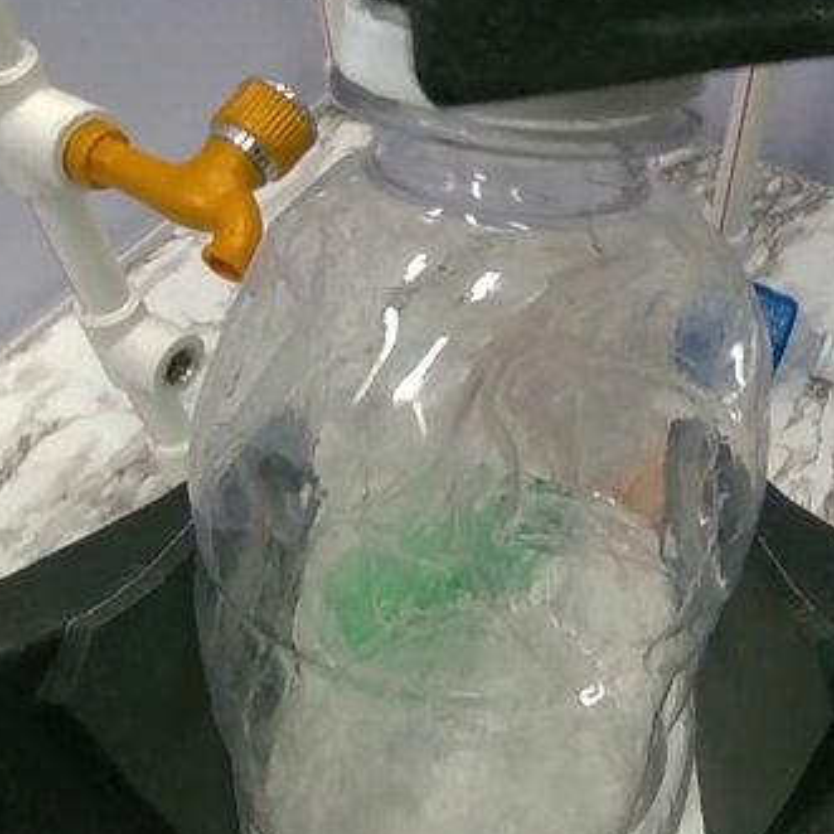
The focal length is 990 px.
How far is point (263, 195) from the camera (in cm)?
83.4
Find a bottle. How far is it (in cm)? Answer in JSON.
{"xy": [477, 487], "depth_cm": 7.9}
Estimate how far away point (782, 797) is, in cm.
7.9
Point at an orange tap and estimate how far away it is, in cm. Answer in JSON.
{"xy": [263, 129], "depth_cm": 39.8}
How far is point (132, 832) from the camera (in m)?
0.08
